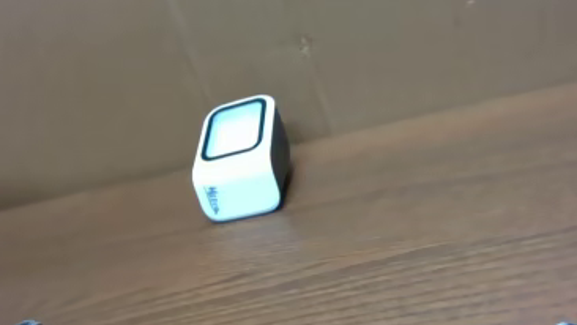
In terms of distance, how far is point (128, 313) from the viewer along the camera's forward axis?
0.462m

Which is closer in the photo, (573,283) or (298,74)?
(573,283)

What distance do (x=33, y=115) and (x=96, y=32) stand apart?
18.4 centimetres

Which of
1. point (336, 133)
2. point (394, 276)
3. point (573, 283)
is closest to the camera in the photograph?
point (573, 283)

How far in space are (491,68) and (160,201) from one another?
0.435 m

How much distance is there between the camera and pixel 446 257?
380mm

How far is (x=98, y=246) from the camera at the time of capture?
604 millimetres

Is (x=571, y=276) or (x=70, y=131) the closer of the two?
(x=571, y=276)

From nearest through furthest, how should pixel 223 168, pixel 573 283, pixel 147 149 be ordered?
1. pixel 573 283
2. pixel 223 168
3. pixel 147 149

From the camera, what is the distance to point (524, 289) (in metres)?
0.327

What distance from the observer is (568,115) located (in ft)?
1.643

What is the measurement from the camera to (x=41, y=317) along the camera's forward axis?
50.7 cm

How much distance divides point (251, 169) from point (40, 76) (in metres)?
0.399

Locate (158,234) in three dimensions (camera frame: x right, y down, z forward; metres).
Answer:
(-0.147, 0.081, 0.579)

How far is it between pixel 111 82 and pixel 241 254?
357mm

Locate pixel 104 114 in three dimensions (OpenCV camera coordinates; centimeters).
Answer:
(-26.2, -6.8, 73.2)

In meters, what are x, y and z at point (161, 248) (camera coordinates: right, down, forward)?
(-0.135, 0.092, 0.546)

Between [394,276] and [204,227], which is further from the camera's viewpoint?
[204,227]

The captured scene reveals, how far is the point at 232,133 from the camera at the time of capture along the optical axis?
56.4 cm

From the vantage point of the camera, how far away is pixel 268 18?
2.014 feet

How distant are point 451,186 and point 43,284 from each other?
44.8cm

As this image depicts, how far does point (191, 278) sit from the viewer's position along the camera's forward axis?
1.561 ft

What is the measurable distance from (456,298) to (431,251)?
0.056 metres
